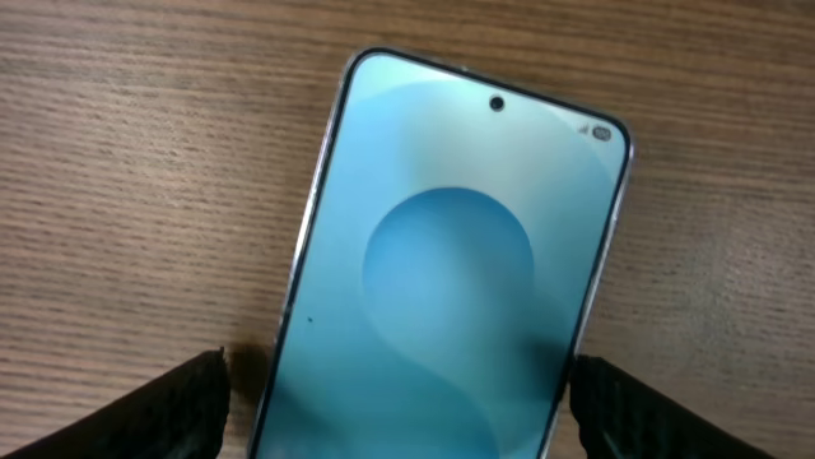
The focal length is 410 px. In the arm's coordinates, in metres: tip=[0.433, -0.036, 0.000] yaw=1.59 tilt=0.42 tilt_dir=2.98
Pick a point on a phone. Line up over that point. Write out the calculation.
Phone: at (471, 176)
Where the gripper would land: (403, 372)
Error right in the image ≈ 0.015 m
Error up in the image ≈ 0.046 m
Image right, in the arm's axes = (cos(yaw), sin(yaw)) = (cos(1.59), sin(1.59)) = (-0.019, 1.000)
Image up, in the arm's axes = (-sin(yaw), cos(yaw)) = (-1.000, -0.019)
Move = error right × image right + error up × image up = 0.015 × (-0.019, 1.000) + 0.046 × (-1.000, -0.019) = (-0.046, 0.014) m
Goal = tip + move = (0.433, -0.036) + (-0.046, 0.014) = (0.387, -0.022) m
Length of the move = √((-0.046)² + 0.014²) = 0.048 m
Already lined up (within 0.02 m)? 0.048 ≥ 0.02, so no
